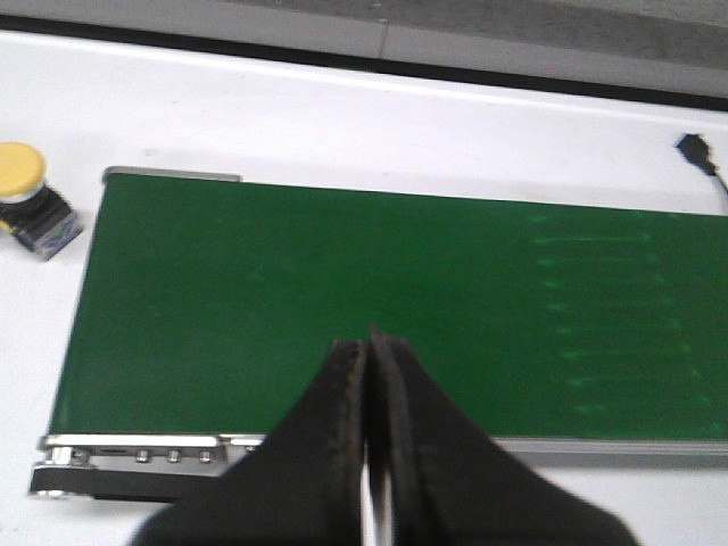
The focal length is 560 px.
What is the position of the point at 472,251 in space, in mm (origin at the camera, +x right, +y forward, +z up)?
(65, 340, -3)

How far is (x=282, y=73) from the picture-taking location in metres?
0.488

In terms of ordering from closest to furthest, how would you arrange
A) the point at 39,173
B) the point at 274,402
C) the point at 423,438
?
the point at 423,438, the point at 274,402, the point at 39,173

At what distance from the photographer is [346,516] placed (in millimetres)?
64

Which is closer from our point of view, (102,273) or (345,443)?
(345,443)

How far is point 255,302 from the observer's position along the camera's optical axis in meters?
0.302

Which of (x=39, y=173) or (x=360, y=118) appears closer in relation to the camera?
(x=39, y=173)

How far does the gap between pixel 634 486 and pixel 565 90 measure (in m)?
0.350

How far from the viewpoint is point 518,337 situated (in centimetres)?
31.6

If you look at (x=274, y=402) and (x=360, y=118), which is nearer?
(x=274, y=402)

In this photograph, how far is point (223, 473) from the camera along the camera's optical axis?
0.068 meters

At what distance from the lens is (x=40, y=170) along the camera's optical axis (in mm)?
317

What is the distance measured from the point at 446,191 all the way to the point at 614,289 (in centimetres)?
15.4

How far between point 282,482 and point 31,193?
0.316 meters

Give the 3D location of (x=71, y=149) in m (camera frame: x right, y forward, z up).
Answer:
(-0.216, 0.412, 0.072)

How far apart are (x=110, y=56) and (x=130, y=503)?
349 millimetres

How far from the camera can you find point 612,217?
0.369m

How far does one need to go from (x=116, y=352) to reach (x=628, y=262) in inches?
11.85

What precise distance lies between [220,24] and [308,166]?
5.91 inches

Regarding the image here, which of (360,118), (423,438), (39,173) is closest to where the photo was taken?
(423,438)

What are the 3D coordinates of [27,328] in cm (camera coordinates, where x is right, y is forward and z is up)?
(-20.4, 34.1, -4.9)

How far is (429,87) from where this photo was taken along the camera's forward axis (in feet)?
1.665

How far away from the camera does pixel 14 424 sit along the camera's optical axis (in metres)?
0.315
